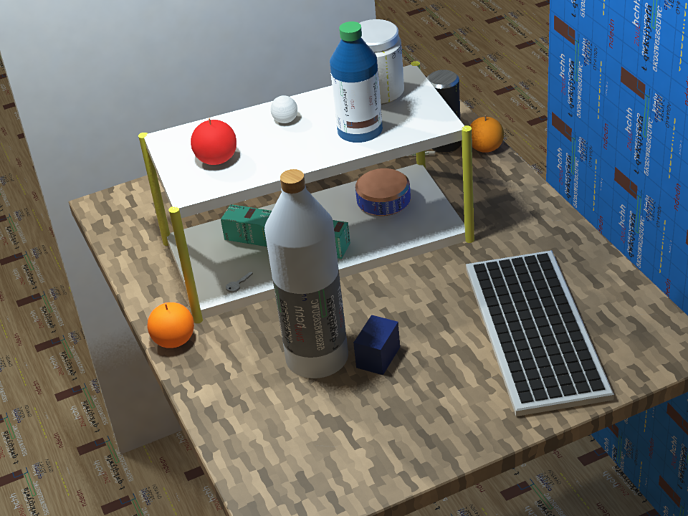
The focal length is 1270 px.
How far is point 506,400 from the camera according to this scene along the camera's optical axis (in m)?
1.677

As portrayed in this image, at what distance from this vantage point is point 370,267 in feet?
6.239

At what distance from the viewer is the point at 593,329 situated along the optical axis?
176.5 cm

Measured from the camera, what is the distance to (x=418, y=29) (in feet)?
13.790

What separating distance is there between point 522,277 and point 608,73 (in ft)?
1.829

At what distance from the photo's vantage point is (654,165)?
218.1 cm

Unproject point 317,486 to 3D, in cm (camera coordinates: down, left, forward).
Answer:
(28.7, 3.4, 159.3)

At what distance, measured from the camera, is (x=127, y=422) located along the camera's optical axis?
9.284ft

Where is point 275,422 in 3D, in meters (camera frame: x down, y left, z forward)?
(0.217, 0.090, 1.683)

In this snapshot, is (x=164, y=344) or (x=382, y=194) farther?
(x=382, y=194)

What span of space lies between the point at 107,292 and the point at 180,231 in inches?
35.82

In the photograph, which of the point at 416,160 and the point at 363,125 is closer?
the point at 363,125

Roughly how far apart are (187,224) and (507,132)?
1.858 m

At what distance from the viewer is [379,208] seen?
77.07 inches

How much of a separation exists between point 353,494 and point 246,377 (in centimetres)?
26.0

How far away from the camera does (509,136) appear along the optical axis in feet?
12.120

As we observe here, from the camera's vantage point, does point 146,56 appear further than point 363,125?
Yes
